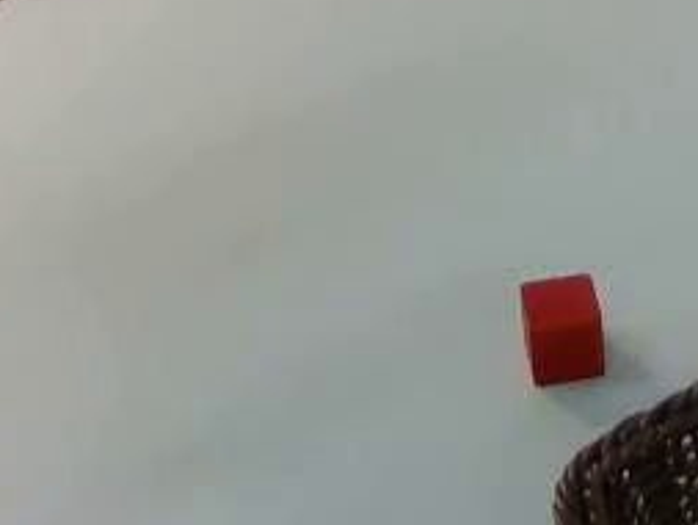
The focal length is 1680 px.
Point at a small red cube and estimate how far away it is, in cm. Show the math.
Pixel: (564, 330)
Edge pixels: (555, 277), (571, 378)
Span in the image = √((571 − 555)² + (378 − 277)²) = 102 px
Real span ≈ 3.9 cm
Distance from the camera = focal length × real span ÷ span in the image = 1680 × 3.9 ÷ 102 = 64.2 cm
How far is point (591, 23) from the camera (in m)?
0.825
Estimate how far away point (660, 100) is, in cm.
77.2
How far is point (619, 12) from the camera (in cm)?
82.8
